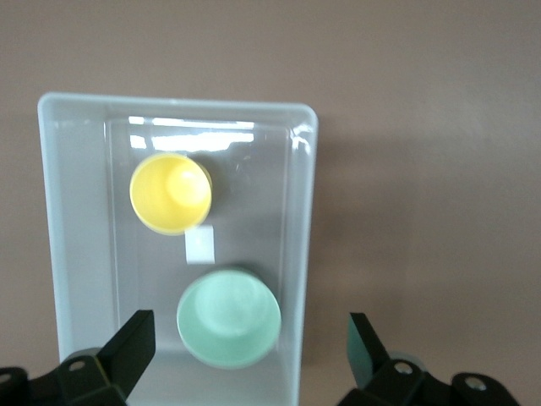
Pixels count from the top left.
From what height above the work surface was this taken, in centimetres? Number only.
40.1
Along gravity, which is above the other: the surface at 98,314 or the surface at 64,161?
surface at 64,161
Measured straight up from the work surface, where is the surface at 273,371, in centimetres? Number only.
3.4
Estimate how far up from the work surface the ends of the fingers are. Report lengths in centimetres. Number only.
25.0
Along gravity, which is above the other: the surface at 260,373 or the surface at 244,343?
surface at 260,373
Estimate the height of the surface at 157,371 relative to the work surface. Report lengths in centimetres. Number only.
3.5
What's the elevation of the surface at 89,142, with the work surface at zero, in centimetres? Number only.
2.3
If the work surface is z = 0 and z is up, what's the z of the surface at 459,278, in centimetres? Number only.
0.0
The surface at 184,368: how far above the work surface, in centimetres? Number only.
3.1
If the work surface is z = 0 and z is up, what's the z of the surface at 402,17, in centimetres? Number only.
0.0
